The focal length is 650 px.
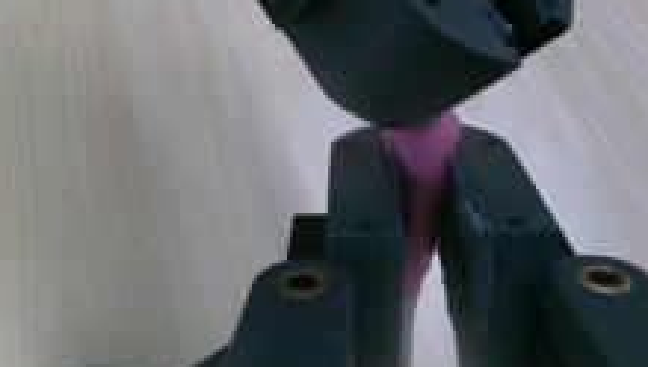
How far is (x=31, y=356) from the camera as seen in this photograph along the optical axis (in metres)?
0.229

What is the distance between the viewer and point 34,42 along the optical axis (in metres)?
0.312

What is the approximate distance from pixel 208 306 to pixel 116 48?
0.140m

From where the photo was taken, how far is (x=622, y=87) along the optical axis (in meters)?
0.239

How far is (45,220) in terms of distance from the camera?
25.7 centimetres

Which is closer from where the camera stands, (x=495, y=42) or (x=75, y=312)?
(x=495, y=42)

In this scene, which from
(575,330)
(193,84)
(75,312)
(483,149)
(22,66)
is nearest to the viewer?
(575,330)

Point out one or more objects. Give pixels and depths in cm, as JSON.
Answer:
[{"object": "pink handle", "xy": [418, 149], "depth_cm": 9.0}]

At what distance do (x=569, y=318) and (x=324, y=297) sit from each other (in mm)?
25

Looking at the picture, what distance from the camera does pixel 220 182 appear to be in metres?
0.251

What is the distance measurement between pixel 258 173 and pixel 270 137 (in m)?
0.017

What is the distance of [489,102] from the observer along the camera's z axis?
0.812 feet

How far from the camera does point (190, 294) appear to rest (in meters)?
0.229

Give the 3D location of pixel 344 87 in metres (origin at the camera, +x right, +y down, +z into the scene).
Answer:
(0.003, -0.012, 0.079)

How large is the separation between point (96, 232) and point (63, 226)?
1.5cm

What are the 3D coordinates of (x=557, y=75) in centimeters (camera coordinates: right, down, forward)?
(9.2, -4.3, 24.8)

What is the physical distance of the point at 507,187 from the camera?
85 millimetres

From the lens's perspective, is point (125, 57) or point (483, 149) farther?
point (125, 57)
